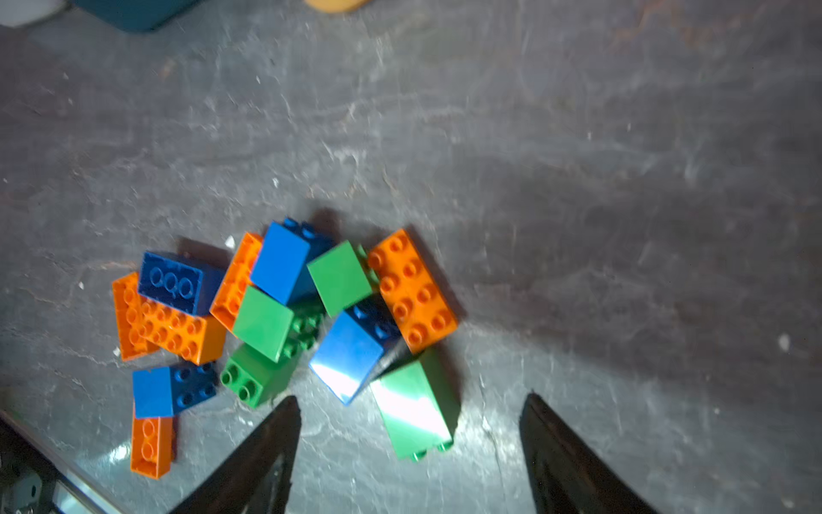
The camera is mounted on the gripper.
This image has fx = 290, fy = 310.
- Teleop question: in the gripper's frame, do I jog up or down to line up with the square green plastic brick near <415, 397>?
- down
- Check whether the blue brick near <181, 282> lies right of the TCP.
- nope
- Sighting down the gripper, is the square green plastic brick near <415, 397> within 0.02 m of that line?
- nope
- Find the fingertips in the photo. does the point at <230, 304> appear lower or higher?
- higher
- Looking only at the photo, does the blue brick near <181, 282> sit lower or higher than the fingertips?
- higher
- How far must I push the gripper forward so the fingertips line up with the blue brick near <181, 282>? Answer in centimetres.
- roughly 11.8 cm
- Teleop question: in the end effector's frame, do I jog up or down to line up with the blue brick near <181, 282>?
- down
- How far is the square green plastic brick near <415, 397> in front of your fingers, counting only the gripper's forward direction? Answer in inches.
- roughly 1.4 in
